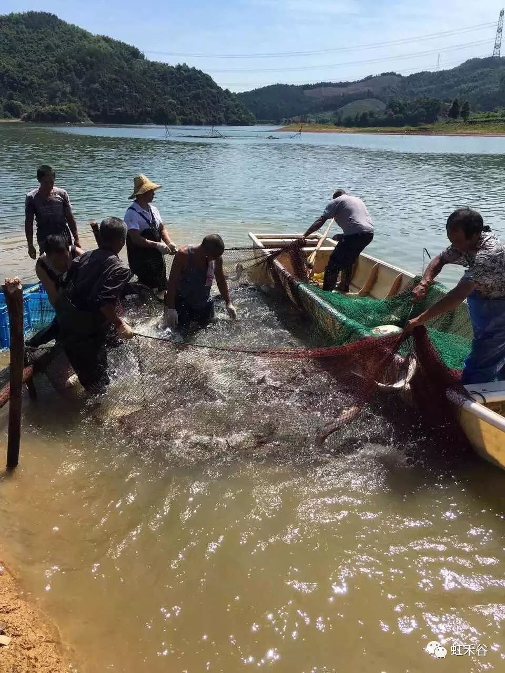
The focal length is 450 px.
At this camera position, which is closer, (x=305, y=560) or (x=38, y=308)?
(x=305, y=560)

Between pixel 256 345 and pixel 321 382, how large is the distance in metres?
1.89

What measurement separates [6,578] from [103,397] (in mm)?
1821

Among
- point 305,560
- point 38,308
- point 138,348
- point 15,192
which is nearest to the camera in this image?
point 305,560

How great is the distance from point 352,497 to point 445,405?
1.08m

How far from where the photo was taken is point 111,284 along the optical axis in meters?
3.69

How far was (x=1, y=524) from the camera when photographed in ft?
9.64

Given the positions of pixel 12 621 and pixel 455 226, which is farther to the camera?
pixel 455 226

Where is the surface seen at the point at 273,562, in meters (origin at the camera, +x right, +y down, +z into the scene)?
(0.13, 1.39, 2.79)

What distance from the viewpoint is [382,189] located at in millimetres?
20578

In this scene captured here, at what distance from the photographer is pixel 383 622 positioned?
245cm

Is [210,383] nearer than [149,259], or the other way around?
[210,383]

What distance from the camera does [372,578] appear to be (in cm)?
270

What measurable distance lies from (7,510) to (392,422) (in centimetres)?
305

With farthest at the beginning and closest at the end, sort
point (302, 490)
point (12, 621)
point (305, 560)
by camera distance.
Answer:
point (302, 490) > point (305, 560) > point (12, 621)

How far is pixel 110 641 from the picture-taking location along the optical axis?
2279 millimetres

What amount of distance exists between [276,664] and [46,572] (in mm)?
1401

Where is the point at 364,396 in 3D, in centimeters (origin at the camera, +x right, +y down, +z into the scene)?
(94, 50, 380)

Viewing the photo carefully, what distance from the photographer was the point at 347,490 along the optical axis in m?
3.36

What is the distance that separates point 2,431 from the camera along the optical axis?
3887mm

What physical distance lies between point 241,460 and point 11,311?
6.62 ft

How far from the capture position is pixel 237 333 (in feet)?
19.5

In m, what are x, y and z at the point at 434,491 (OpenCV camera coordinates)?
(1.36, 1.16, 3.38)
